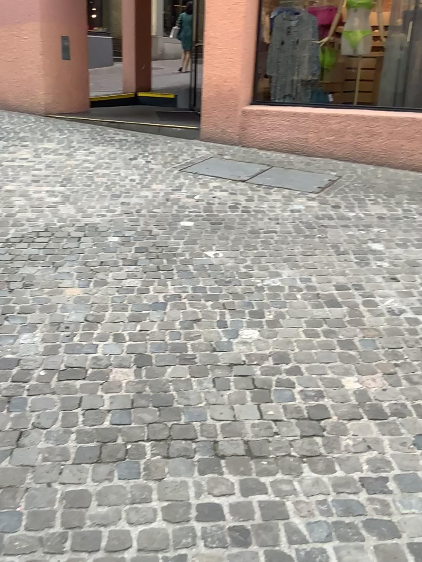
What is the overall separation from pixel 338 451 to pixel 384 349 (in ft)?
2.61

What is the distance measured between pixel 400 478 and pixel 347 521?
0.97ft

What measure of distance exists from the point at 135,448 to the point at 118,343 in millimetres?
744

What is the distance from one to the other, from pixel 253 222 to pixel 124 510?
9.23 feet

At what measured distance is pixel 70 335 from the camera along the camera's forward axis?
2901 millimetres

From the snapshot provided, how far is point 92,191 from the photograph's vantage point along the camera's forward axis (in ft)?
16.3

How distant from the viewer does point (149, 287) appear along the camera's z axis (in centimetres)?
338

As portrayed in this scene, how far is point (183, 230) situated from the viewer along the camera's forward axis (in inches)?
165

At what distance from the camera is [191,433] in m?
2.28

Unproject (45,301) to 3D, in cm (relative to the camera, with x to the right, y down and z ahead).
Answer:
(-90, 11, 321)

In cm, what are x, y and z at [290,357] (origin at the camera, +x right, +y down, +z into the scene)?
(37, 35, 277)

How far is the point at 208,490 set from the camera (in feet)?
6.58

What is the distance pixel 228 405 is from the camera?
2.45 meters

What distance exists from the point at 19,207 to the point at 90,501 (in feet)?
10.3

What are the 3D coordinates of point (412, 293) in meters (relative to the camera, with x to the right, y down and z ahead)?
(1.12, 0.07, 3.40)

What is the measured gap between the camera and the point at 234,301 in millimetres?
3260

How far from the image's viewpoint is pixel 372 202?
4987mm

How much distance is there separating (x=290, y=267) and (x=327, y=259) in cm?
28
